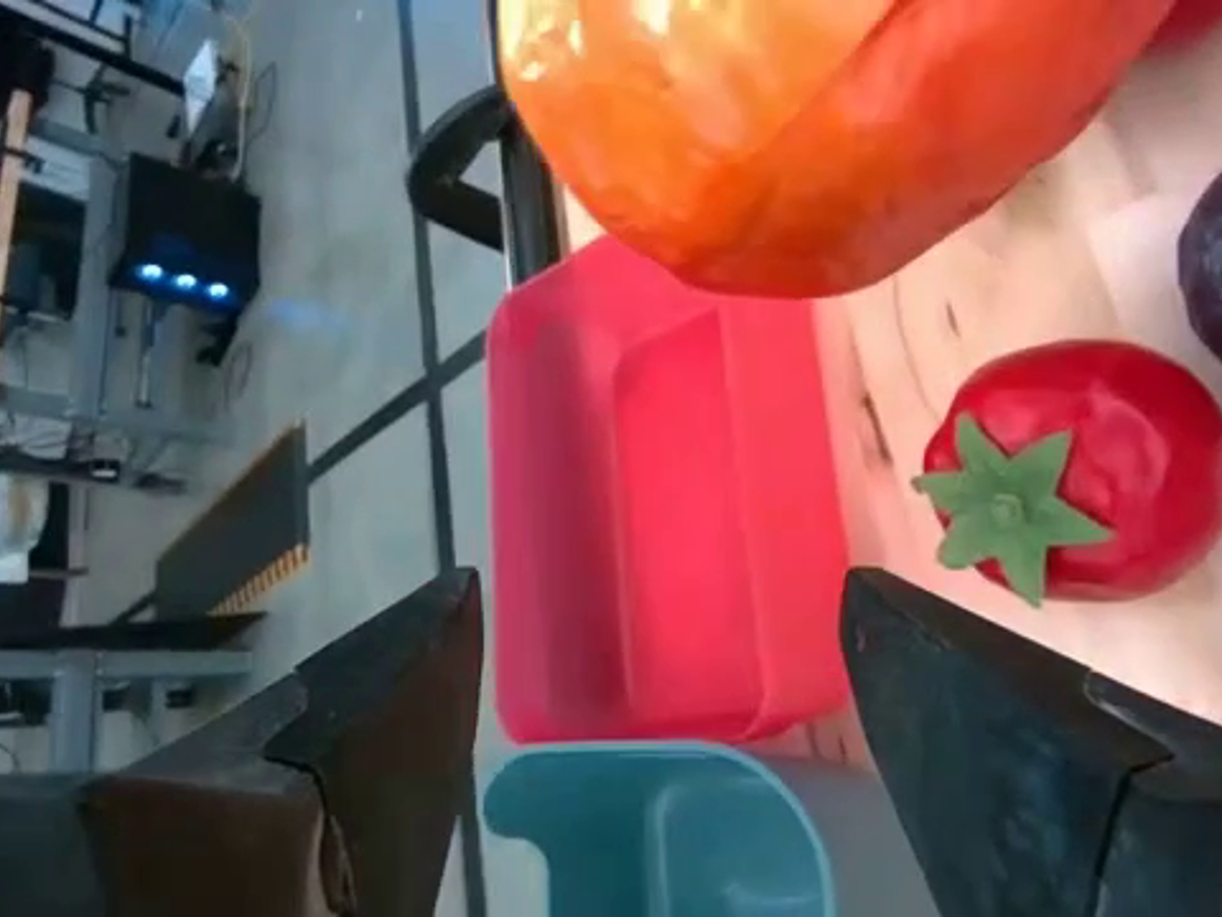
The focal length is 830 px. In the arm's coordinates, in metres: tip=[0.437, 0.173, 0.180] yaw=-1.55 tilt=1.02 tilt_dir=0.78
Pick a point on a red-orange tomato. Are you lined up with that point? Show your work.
Red-orange tomato: at (1151, 472)
Going straight down, the gripper lands at: (1124, 673)
Gap right in the picture ≈ 0.030 m
Gap up in the picture ≈ 0.038 m
Picture right, in the arm's axes = (cos(yaw), sin(yaw)) = (cos(-1.55), sin(-1.55)) = (0.021, -1.000)
Picture up, in the arm's axes = (-sin(yaw), cos(yaw)) = (1.000, 0.021)
Move = gap right × picture right + gap up × picture up = 0.030 × (0.021, -1.000) + 0.038 × (1.000, 0.021) = (0.039, -0.029) m
Target = tip + move = (0.437, 0.173) + (0.039, -0.029) = (0.476, 0.144) m
Distance to move = √(0.039² + (-0.029)²) = 0.049 m
Lined up (within 0.02 m)? 0.049 ≥ 0.02, so no
